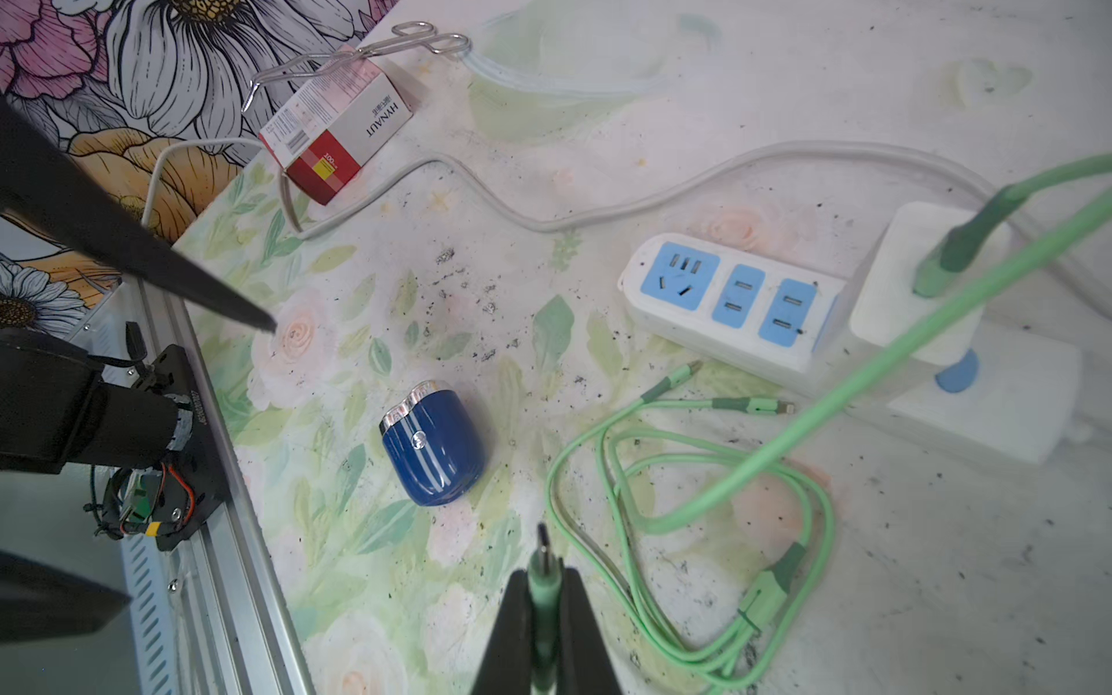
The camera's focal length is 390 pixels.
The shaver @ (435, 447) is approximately 2.2 inches in width.
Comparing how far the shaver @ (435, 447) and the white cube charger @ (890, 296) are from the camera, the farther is the shaver.
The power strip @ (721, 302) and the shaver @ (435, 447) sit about 7.1 inches from each other.
